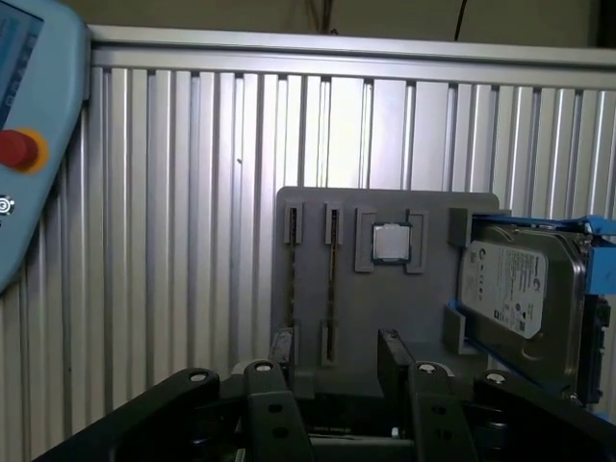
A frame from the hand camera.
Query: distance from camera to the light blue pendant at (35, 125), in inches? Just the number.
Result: 12.3
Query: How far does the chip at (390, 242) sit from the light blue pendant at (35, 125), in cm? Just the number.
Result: 31.7
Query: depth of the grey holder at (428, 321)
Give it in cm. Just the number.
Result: 35.8
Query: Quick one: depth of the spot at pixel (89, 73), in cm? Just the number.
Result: 34.1
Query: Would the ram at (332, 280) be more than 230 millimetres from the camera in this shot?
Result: Yes
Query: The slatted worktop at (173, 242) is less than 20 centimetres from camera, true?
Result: No
